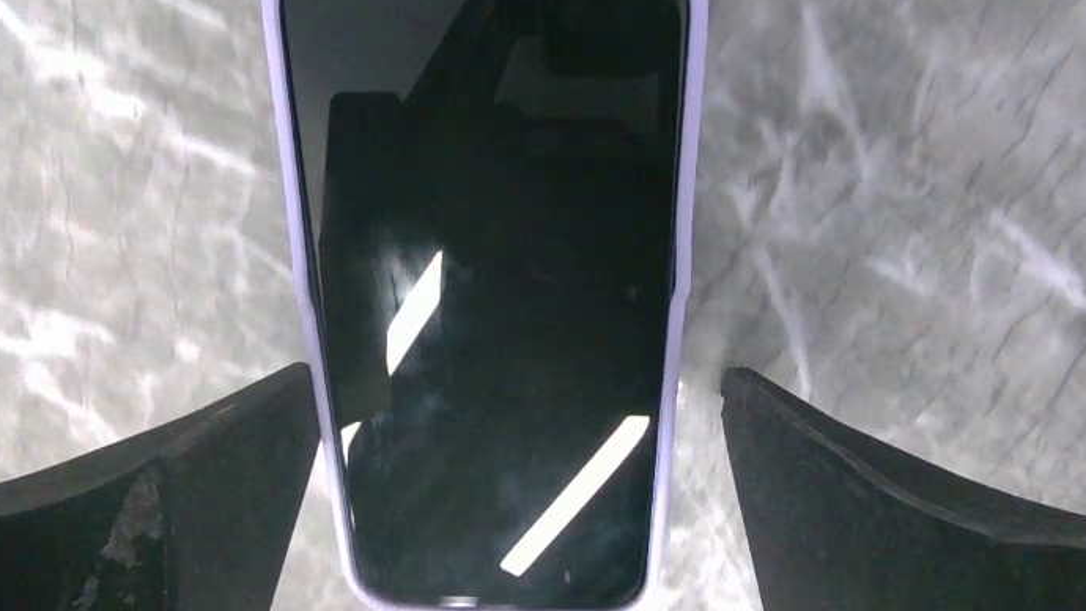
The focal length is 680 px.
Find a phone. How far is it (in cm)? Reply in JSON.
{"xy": [488, 43], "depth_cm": 12.3}
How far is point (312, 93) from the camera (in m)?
0.127
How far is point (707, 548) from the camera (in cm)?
17.1
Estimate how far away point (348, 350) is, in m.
0.147
